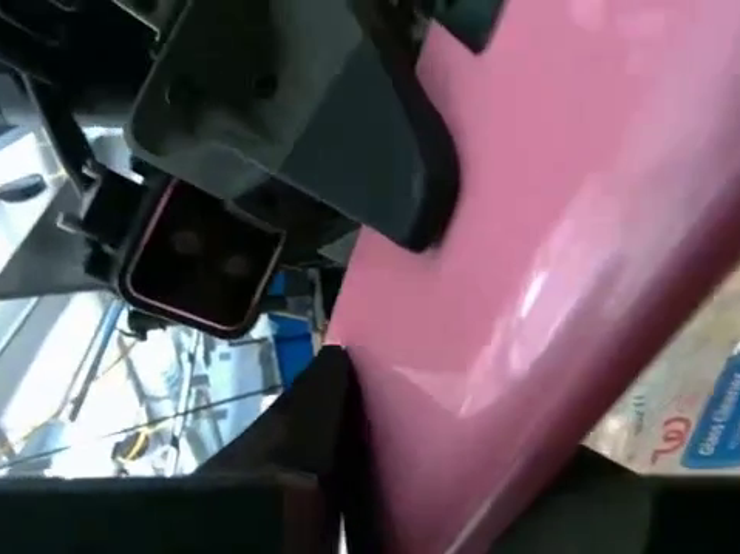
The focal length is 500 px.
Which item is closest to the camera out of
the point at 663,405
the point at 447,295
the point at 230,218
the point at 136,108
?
the point at 447,295

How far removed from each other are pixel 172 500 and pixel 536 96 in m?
0.054

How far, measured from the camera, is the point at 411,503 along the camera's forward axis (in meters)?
0.071

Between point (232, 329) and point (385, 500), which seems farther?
point (232, 329)

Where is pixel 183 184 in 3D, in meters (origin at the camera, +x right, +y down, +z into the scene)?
(-0.054, -0.026, 0.141)

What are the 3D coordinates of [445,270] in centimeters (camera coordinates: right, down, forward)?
(1.0, -0.1, 7.1)

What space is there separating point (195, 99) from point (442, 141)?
5.1 cm

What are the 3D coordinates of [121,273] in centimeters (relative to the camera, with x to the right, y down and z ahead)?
(-6.9, -0.1, 13.5)

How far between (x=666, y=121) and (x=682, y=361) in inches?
10.00

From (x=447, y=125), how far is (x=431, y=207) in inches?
0.57

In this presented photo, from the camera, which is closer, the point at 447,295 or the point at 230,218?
the point at 447,295

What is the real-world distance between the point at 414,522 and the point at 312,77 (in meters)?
0.076

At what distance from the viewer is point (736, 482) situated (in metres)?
0.037

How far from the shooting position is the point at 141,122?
9.3 cm

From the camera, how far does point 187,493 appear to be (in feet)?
0.112

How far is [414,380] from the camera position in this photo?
7.3 cm

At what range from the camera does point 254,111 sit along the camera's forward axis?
3.74 inches

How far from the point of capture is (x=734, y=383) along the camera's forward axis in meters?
0.262

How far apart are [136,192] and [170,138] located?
5.2cm

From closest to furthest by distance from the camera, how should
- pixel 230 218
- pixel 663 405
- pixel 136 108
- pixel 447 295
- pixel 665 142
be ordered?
pixel 665 142 → pixel 447 295 → pixel 136 108 → pixel 230 218 → pixel 663 405

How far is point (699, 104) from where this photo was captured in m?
0.041

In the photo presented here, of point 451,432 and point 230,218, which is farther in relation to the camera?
point 230,218

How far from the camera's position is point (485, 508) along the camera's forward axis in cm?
6.1
